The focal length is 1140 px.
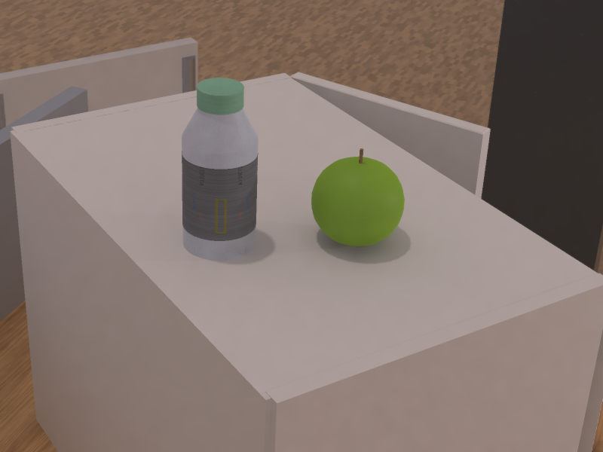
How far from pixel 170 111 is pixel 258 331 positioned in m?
0.333

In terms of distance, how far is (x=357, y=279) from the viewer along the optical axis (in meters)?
0.748

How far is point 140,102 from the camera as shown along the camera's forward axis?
982 mm

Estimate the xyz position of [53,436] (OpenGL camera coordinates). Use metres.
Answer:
(-0.224, -0.190, -1.031)

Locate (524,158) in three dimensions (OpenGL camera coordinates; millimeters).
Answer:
(545, 165, -2788)

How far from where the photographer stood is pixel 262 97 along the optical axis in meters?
1.005

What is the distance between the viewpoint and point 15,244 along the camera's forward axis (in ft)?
3.927

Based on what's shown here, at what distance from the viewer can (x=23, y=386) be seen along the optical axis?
1.109 m

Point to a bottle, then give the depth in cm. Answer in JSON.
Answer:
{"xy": [219, 174], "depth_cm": 73.0}

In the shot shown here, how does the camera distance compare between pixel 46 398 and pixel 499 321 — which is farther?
pixel 46 398

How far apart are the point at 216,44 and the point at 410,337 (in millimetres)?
3937

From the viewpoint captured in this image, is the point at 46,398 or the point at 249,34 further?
the point at 249,34

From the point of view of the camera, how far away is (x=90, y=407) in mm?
915

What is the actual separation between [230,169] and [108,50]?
380.6cm

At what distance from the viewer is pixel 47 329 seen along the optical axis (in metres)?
0.964

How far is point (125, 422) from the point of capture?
2.784 ft

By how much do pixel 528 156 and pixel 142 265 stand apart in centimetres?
214.2
